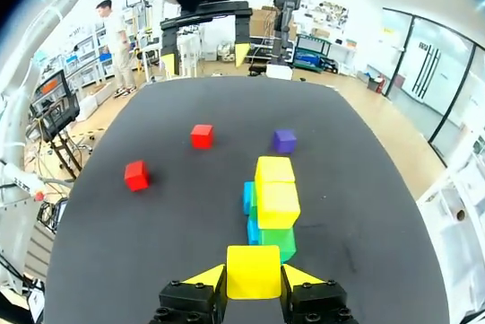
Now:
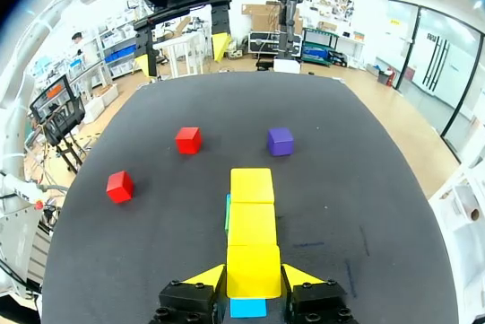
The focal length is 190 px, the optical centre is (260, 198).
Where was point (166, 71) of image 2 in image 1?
[159, 72]
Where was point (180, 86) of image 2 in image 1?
[185, 86]
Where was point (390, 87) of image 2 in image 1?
[379, 94]
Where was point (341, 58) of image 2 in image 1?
[332, 65]
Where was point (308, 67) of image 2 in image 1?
[300, 73]
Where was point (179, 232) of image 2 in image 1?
[198, 215]
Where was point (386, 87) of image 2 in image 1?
[376, 94]
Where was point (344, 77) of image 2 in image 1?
[336, 84]
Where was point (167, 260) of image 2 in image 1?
[187, 241]
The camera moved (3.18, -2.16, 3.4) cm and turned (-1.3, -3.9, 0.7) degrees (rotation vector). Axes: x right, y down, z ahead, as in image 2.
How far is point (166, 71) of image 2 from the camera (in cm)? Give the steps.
In image 1: (159, 72)
Lens distortion: too large to triangulate
Depth ≈ 241.8 cm
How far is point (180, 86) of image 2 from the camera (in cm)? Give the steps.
In image 1: (185, 86)
Lens distortion: too large to triangulate
Depth ≈ 43.0 cm
